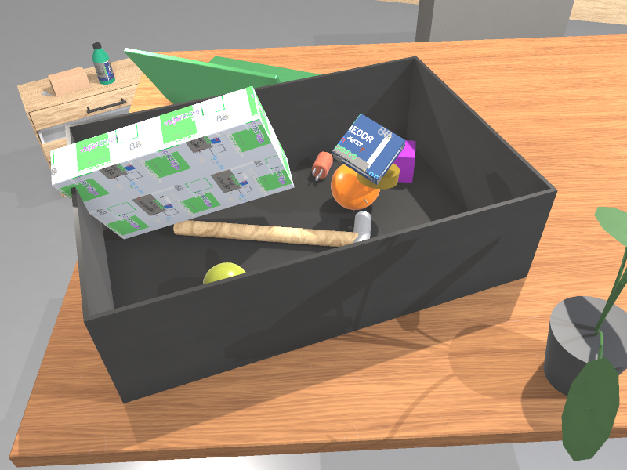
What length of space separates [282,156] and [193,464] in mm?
1047

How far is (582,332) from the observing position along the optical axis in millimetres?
683

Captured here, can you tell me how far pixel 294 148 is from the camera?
1.059 meters

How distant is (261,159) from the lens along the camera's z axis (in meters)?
0.819

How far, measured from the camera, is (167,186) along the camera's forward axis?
0.826 m

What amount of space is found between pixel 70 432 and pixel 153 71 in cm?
69.1

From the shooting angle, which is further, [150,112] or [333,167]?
[333,167]

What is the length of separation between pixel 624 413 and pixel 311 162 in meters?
0.643

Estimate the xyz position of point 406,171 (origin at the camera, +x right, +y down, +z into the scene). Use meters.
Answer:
(0.164, -0.112, 1.015)

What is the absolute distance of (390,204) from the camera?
0.991 metres

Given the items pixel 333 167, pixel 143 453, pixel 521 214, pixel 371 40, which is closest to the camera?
pixel 143 453

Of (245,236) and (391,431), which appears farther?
(245,236)

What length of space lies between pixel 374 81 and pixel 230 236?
0.379 m

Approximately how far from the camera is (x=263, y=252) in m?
0.915

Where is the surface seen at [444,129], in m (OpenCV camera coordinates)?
(0.224, -0.180, 0.982)

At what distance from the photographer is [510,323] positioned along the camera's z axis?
809mm

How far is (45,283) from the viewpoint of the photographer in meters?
2.043
